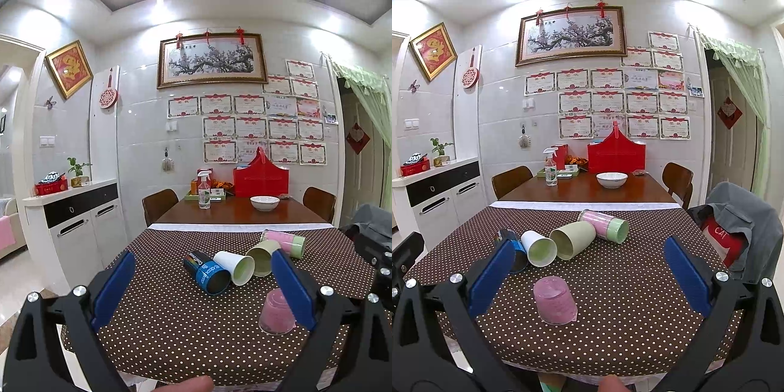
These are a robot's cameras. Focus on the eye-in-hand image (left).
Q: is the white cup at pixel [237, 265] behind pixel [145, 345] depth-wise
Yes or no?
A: Yes.
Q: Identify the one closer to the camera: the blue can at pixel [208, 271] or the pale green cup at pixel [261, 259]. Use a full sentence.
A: From the camera's viewpoint, the closer of the blue can at pixel [208, 271] and the pale green cup at pixel [261, 259] is the blue can.
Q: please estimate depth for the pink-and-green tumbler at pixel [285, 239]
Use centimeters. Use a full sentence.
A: The estimated depth of the pink-and-green tumbler at pixel [285, 239] from the camera is 47.8 cm.
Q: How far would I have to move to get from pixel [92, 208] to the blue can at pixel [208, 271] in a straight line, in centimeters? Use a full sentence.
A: A string stretched from pixel [92, 208] to the blue can at pixel [208, 271] would measure 129.2 cm.
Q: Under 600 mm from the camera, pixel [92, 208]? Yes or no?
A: No.
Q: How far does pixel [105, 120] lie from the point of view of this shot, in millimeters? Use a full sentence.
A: Looking through the camera, pixel [105, 120] is about 1598 mm away.
